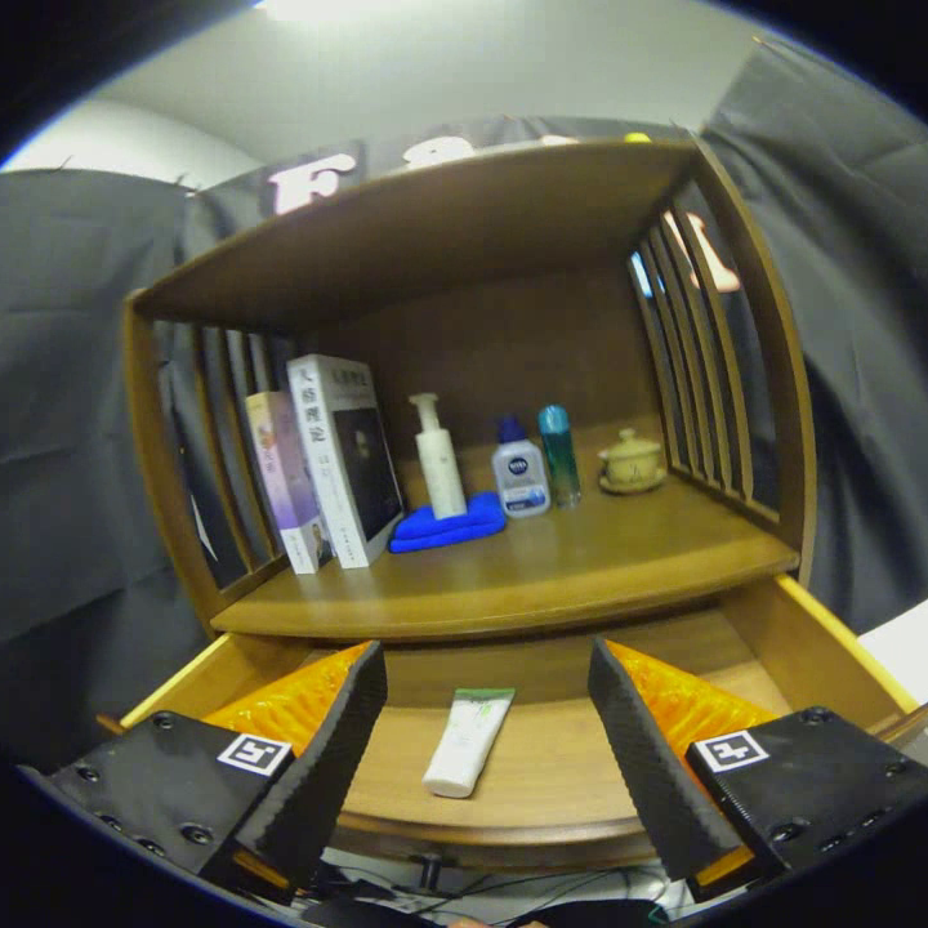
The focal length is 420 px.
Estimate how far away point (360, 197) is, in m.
0.251
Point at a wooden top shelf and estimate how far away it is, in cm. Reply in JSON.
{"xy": [432, 224], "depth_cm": 33.5}
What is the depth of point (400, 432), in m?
0.621
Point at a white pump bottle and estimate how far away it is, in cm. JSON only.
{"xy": [438, 458], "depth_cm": 51.9}
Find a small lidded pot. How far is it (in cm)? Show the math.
Position in the image: (632, 463)
Edge pixels: (599, 461), (663, 461)
Apparent size = 663 - 599 = 64 px
Real size ≈ 8.0 cm
Depth = focal length × real size / apparent size = 420 × 8.0 / 64 = 52.5 cm
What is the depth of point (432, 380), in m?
0.606
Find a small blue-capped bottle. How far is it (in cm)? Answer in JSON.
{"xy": [521, 473], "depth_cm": 50.4}
